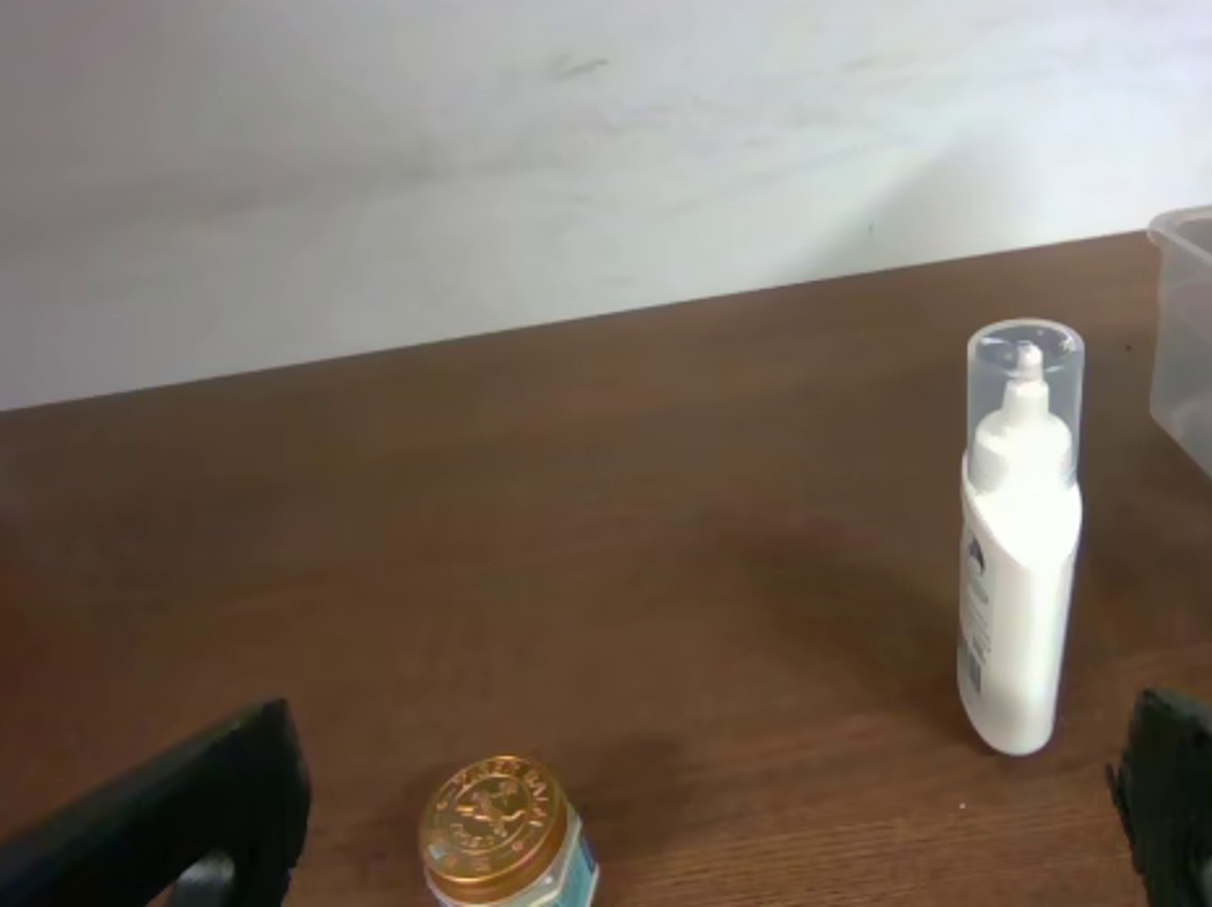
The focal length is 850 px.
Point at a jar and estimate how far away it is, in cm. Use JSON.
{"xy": [500, 840], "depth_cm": 21.8}
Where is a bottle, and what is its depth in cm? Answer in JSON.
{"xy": [1020, 500], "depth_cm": 22.5}
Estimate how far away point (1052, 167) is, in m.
0.597
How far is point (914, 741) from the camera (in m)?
0.287
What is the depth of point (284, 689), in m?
0.346
